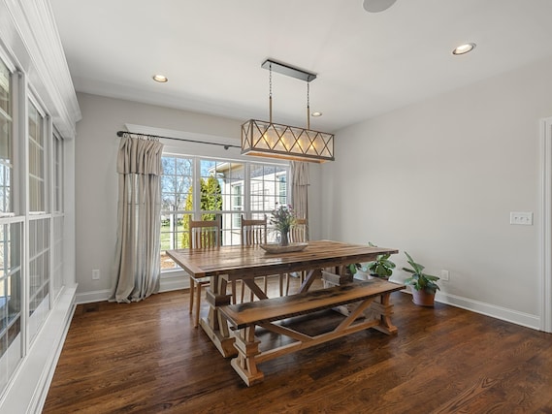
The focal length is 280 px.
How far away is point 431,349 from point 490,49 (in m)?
2.67

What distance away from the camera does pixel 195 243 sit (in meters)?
3.15

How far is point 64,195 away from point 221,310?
245cm

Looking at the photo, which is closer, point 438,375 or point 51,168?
point 438,375

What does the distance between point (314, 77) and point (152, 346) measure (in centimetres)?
301

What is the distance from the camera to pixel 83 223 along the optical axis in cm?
330

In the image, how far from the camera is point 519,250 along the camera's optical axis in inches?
113

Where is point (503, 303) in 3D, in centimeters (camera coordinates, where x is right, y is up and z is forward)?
(240, -102, 298)

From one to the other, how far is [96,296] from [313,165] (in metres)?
3.99

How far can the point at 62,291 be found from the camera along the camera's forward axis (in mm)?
2940

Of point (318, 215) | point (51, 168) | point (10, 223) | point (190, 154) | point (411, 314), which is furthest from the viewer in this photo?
point (318, 215)

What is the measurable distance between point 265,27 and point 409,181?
9.14ft

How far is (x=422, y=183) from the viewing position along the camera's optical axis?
3.72m

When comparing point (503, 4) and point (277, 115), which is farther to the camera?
point (277, 115)

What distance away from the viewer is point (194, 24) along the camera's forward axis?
2.14 meters

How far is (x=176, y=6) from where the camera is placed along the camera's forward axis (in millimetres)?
1933

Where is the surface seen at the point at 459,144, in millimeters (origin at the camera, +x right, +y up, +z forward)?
(2170, 736, 3332)

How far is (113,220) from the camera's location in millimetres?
3466

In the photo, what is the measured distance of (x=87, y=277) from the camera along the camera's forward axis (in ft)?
10.9

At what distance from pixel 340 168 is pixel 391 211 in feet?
4.20

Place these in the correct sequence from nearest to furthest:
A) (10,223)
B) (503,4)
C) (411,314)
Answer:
(10,223)
(503,4)
(411,314)

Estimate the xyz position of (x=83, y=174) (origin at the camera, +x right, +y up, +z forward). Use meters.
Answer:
(-2.33, 0.40, 3.29)
